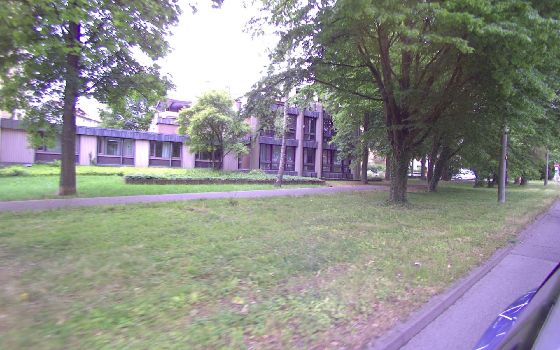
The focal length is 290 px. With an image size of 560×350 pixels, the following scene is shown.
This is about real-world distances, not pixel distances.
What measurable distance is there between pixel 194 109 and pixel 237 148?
16.3ft

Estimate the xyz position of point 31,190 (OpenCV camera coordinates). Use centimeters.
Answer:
(-1188, 88, 1403)

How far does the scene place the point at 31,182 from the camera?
1781cm

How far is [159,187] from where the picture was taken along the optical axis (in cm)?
1704

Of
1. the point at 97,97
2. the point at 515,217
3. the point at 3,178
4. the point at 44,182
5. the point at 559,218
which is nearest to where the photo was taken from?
the point at 515,217

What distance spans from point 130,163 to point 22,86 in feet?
49.8

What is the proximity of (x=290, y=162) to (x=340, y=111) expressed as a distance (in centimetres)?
1270

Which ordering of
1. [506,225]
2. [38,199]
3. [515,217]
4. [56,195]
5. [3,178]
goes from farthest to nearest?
[3,178] > [56,195] > [38,199] > [515,217] > [506,225]

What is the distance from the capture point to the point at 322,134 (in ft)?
101

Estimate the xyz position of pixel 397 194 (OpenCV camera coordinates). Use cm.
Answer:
(517, 95, 1237)

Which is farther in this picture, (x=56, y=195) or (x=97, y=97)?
(x=97, y=97)

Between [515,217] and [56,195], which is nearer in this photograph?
[515,217]

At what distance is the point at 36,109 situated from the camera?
13714 mm

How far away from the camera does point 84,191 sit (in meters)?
13.9

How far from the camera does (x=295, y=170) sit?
2964 cm

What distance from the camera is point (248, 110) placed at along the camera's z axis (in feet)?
34.5

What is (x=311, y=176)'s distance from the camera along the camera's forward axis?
28638mm

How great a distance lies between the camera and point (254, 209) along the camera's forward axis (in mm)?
10329

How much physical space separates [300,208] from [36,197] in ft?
35.3

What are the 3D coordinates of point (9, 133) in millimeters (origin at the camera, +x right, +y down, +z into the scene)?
(-21440, -2991, 23299)

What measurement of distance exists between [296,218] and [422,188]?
19.4 m

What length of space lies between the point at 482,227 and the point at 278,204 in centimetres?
684

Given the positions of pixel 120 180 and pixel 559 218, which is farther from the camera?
pixel 120 180
